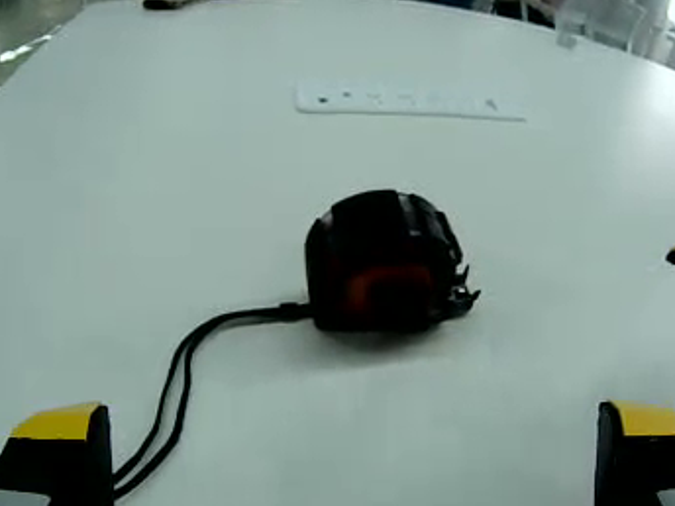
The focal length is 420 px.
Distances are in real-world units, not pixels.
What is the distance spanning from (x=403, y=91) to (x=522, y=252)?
28.3cm

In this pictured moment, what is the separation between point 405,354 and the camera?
0.253 meters

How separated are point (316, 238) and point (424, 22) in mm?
747

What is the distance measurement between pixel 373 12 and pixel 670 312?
78.1cm

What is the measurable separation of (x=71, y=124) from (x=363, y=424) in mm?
421

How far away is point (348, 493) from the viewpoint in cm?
19.1

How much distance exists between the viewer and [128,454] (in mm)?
189

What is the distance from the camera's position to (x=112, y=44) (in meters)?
0.548

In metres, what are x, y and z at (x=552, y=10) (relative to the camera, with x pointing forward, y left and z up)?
(2.206, -1.449, 1.623)

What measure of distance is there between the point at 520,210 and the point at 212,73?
1.328 feet

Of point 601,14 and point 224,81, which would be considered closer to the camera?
point 224,81

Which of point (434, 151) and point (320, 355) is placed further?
point (434, 151)

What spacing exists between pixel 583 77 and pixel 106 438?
3.084ft

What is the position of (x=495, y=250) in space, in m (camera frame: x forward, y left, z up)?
(0.322, -0.127, 0.001)

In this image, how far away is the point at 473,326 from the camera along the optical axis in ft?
0.889

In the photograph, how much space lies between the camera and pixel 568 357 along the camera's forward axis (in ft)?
0.838

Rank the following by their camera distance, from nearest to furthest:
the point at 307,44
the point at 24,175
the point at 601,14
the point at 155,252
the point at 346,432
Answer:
the point at 346,432, the point at 155,252, the point at 24,175, the point at 307,44, the point at 601,14

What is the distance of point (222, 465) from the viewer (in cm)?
19.4

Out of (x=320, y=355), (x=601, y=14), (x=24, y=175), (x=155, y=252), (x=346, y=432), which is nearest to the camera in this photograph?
(x=346, y=432)

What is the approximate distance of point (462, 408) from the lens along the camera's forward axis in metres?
0.229

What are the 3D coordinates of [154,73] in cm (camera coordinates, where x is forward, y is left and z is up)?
(47.8, 24.8, 22.8)

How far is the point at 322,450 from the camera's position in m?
0.207

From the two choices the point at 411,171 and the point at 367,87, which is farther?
the point at 367,87
